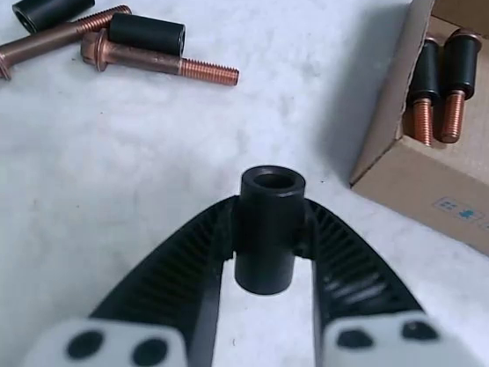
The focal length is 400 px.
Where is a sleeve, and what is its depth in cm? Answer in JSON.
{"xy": [270, 236], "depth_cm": 11.9}
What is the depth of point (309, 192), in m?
0.19
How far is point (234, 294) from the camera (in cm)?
15.9
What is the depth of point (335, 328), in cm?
7.7
